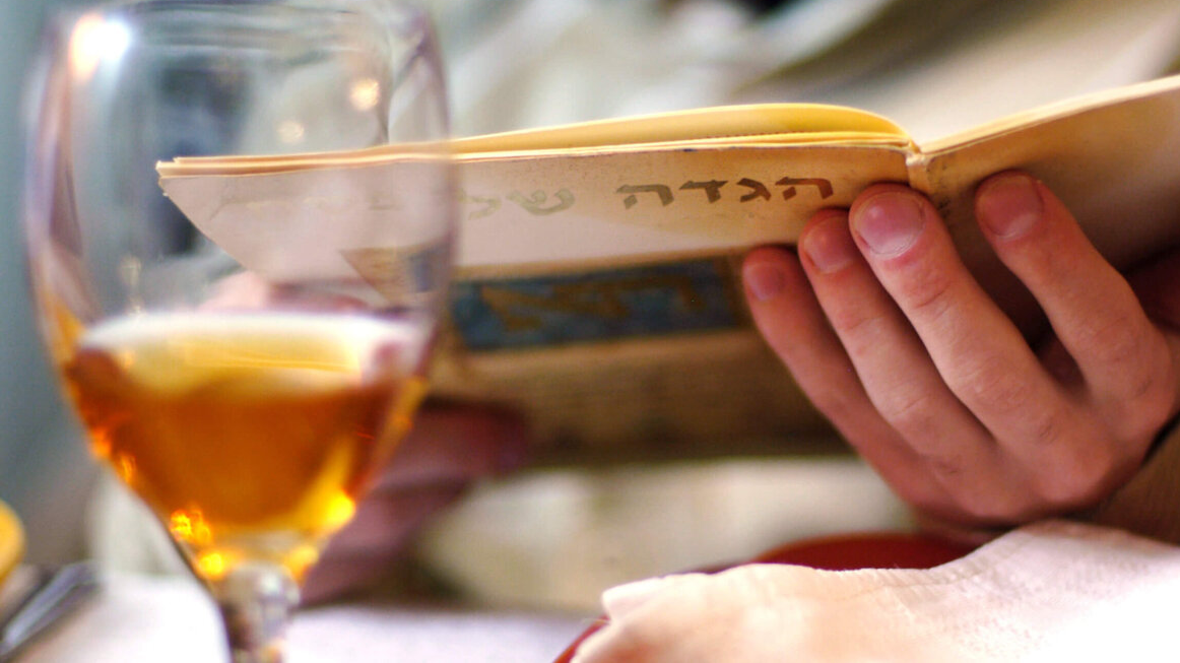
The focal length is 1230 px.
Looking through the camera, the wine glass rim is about 8.5 inches away.
